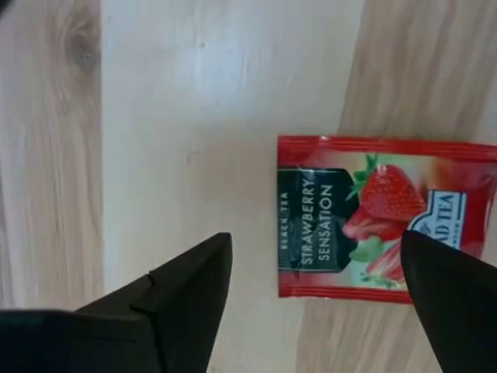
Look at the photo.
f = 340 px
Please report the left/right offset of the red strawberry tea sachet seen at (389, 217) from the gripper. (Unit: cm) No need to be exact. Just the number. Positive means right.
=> 3
